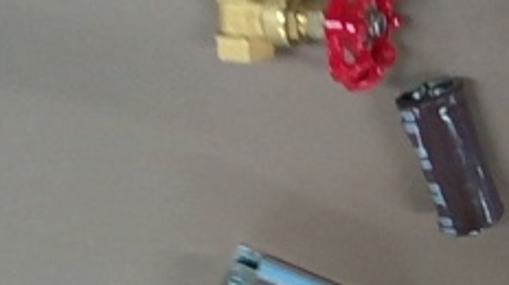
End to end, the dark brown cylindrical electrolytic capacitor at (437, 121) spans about 0.066 m.
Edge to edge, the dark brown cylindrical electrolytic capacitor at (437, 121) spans 0.025 m.
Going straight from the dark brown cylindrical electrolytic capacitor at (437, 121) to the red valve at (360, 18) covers 0.054 m.
